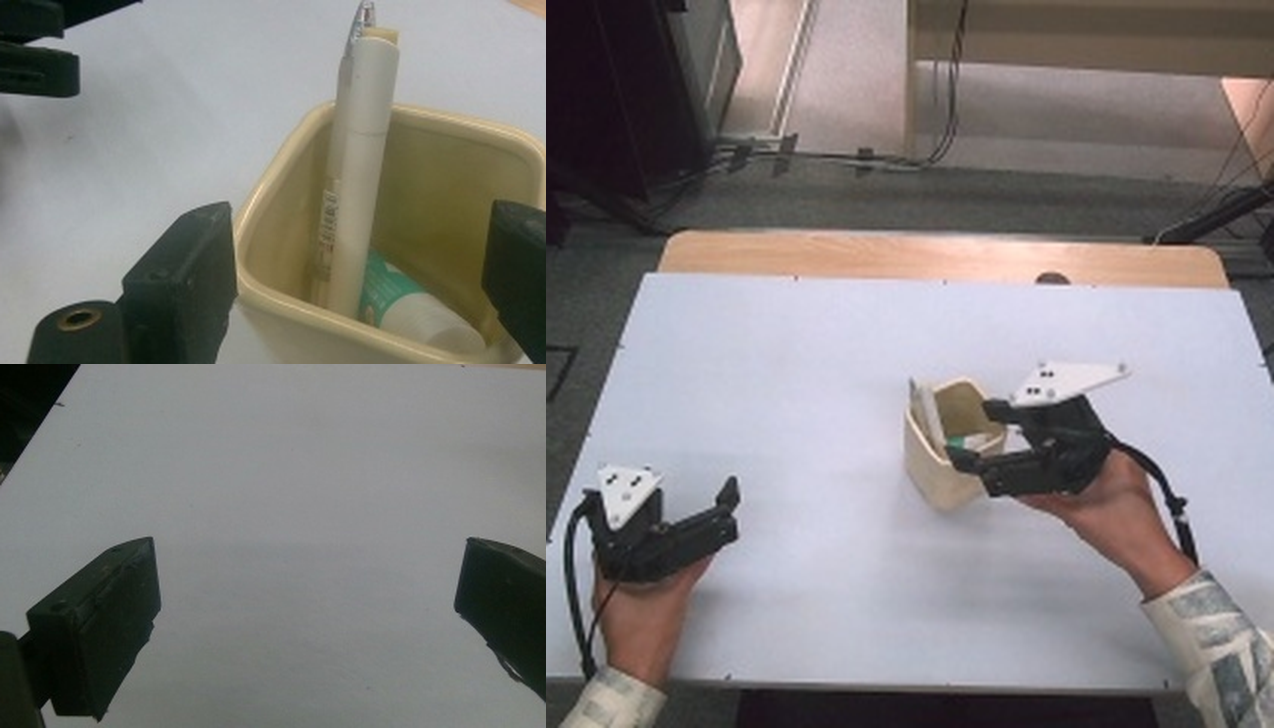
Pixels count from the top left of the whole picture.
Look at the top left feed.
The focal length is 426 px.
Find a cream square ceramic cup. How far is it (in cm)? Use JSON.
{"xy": [406, 284], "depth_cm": 15.4}
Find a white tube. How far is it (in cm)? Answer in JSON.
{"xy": [411, 310], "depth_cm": 14.0}
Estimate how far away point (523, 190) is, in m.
0.13
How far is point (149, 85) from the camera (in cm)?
32.9
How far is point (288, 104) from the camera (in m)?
0.31
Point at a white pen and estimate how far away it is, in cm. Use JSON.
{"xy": [357, 177], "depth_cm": 14.3}
